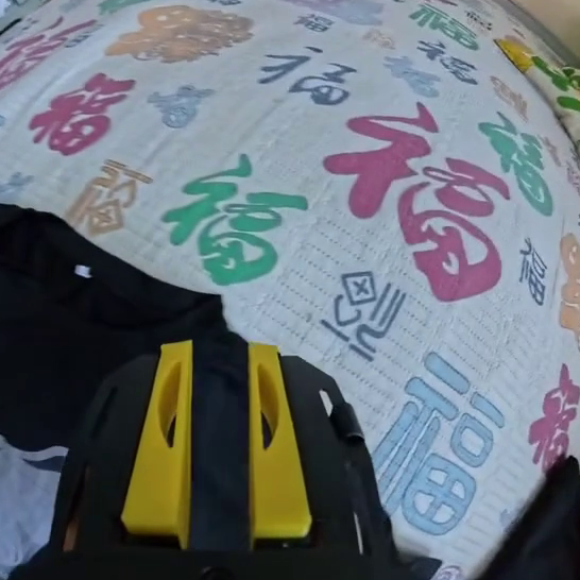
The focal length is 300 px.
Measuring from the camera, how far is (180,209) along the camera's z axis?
0.264 m

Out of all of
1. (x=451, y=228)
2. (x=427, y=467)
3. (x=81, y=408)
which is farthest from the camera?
(x=451, y=228)

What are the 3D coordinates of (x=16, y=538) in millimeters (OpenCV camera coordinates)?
(-277, 249, 143)

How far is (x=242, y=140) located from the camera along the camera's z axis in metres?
0.296

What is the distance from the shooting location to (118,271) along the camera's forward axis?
23.4 centimetres

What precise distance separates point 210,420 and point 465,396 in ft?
0.822

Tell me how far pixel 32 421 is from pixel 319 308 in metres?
0.289

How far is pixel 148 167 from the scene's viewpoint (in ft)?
0.898

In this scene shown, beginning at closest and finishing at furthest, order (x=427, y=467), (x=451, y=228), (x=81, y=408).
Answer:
(x=81, y=408)
(x=427, y=467)
(x=451, y=228)

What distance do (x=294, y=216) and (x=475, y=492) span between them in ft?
1.127

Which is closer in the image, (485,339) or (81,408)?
(81,408)

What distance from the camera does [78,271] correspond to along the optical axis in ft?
0.748

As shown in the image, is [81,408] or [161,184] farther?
[161,184]

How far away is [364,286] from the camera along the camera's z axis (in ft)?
0.893

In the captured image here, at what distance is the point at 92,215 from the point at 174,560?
30.5 cm

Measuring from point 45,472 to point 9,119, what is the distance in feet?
1.586

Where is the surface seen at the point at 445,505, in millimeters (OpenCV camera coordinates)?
(175, 205, 237)

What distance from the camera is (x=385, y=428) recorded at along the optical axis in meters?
0.244

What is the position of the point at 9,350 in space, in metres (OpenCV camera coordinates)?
(-0.272, 0.046, 0.201)

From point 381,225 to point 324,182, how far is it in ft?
0.226

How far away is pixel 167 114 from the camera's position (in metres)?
0.297

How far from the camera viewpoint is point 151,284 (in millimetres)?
235
